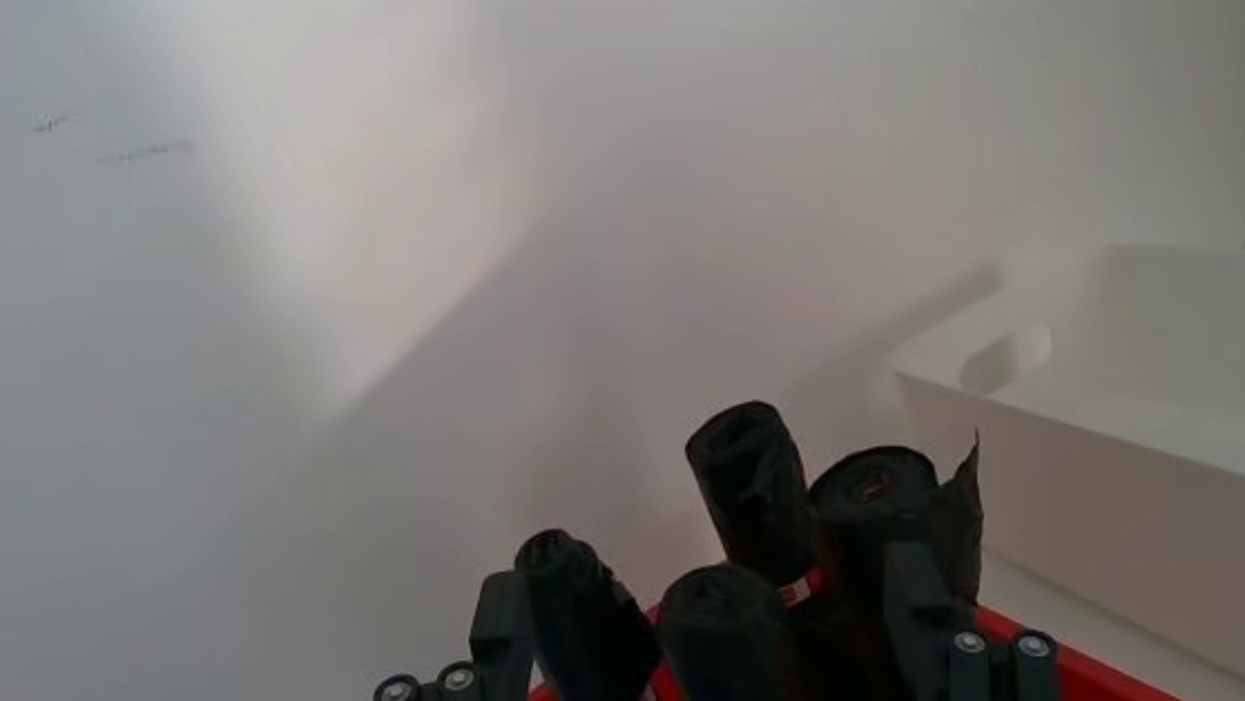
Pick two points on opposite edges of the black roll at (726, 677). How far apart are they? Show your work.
Actual span ≈ 3.5 cm
Edge pixels: (684, 691), (797, 655)
Span in pixels = sqrt((797 - 684)^2 + (691 - 655)^2) = 119 px
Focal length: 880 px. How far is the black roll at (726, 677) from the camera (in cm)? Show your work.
Distance = focal length * actual span / span in pixels = 880 * 3.5 / 119 = 25.9 cm
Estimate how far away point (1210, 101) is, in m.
0.714
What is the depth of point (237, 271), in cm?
41.4
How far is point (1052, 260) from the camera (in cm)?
65.8
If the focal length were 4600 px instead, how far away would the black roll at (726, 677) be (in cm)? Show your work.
Distance = focal length * actual span / span in pixels = 4600 * 3.5 / 119 = 135.3 cm
